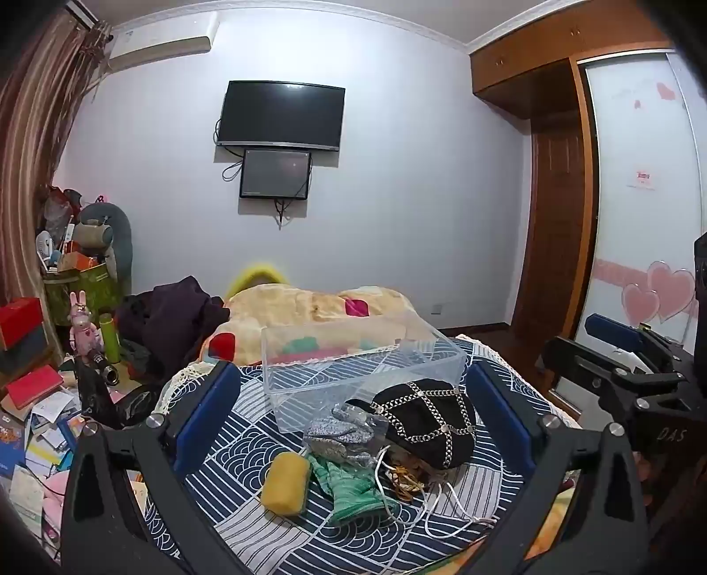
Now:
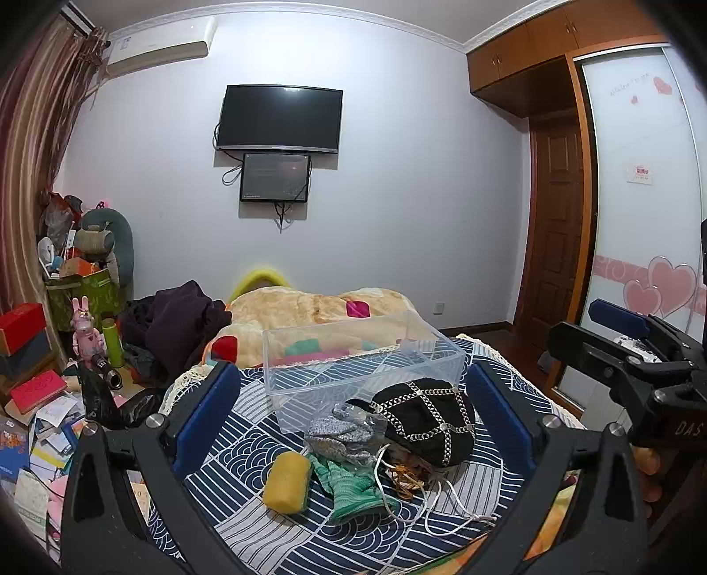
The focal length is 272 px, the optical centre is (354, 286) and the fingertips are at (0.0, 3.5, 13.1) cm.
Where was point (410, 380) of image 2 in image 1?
[411, 380]
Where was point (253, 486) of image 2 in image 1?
[251, 486]
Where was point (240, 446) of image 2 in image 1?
[237, 445]
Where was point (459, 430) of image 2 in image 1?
[460, 431]
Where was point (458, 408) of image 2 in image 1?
[459, 409]
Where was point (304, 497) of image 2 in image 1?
[303, 499]
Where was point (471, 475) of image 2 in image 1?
[471, 477]
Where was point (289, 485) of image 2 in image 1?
[287, 485]
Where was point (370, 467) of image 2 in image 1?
[370, 469]
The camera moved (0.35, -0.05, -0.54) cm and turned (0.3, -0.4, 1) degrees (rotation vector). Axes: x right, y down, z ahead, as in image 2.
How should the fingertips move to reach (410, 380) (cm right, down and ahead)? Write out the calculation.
Match in image 1: (411, 380)
Lens distortion: small
Without the rotation = (411, 380) rotated by (-0.3, 0.4, -1) degrees = (415, 381)
Disparity in x = 415 - 410 = 5 px, too small to triangulate
Estimated depth ≈ 31.7 cm
Right of the camera ≈ 7.0 cm
Down from the camera ≈ 11.6 cm
Offset = (right, down, depth) - fingertips = (7.0, 11.6, 31.7) - (0.0, 3.5, 13.1) = (7.0, 8.1, 18.6) cm
Between the fingers? no
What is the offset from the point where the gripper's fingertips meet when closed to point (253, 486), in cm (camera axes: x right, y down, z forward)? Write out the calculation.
Match in image 1: (251, 486)
Lens distortion: too large to triangulate
Estimated depth ≈ 21.2 cm
Right of the camera ≈ -10.5 cm
Down from the camera ≈ 20.8 cm
Offset = (right, down, depth) - fingertips = (-10.5, 20.8, 21.2) - (0.0, 3.5, 13.1) = (-10.5, 17.3, 8.1) cm
Between the fingers? no
